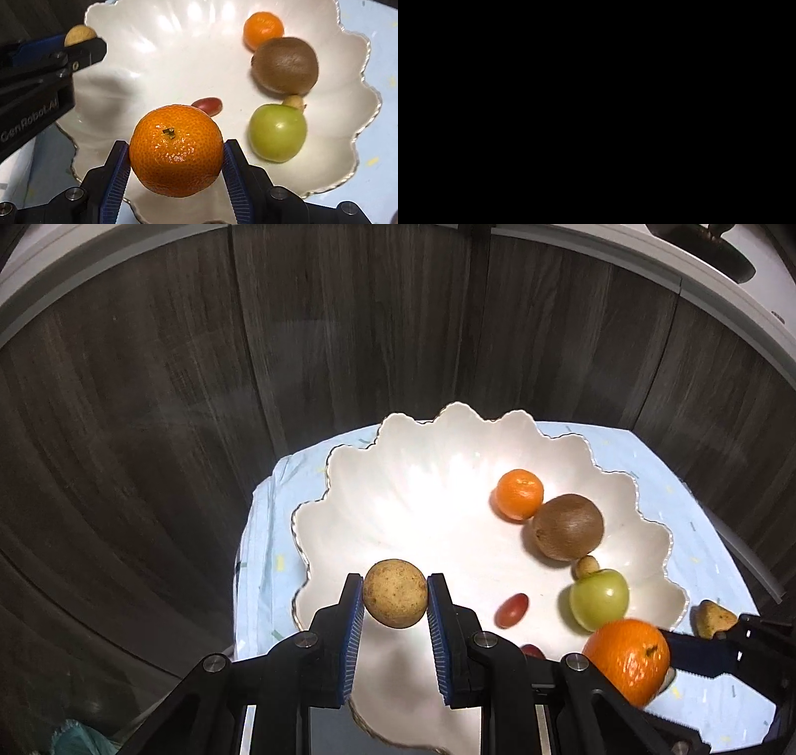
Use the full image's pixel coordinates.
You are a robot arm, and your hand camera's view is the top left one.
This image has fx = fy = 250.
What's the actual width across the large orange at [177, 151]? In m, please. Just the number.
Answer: 0.043
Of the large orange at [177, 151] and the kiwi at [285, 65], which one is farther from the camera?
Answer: kiwi
